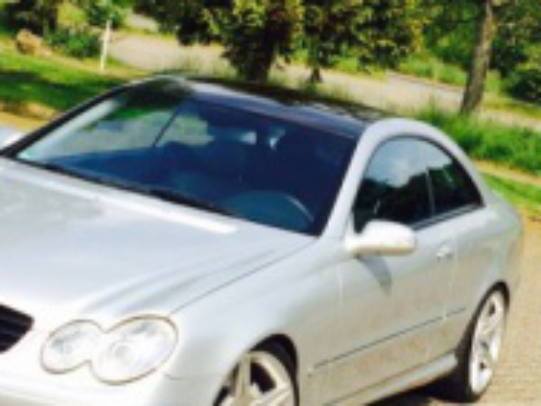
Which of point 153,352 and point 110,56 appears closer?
point 153,352

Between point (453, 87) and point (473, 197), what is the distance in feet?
168

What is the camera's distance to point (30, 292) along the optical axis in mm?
5502

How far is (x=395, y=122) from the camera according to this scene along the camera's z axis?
25.7 feet

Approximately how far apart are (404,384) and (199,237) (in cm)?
178

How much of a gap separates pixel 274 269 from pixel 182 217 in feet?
1.97

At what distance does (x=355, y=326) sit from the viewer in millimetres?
6722

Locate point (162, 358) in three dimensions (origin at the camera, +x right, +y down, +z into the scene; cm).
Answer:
(-39, 57, 545)

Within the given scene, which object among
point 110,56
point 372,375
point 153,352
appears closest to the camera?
point 153,352

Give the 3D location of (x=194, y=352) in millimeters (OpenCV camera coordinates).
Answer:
(-279, 555, 5530)

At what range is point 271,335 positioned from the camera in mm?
5979

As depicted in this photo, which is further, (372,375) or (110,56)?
(110,56)

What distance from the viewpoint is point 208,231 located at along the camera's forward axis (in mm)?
6380

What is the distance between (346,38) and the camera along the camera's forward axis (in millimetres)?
27698

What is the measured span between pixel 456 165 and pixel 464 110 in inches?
914

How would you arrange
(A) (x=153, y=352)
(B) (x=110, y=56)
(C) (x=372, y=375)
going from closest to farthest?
1. (A) (x=153, y=352)
2. (C) (x=372, y=375)
3. (B) (x=110, y=56)

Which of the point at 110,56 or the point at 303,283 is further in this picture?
the point at 110,56

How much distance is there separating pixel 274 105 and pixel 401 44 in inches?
815

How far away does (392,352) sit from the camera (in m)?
7.25

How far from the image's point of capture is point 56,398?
5329mm

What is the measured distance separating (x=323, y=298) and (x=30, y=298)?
4.71 ft

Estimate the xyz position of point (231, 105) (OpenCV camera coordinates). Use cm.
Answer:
(-19, -50, 757)

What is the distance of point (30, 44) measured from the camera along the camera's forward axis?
35104mm
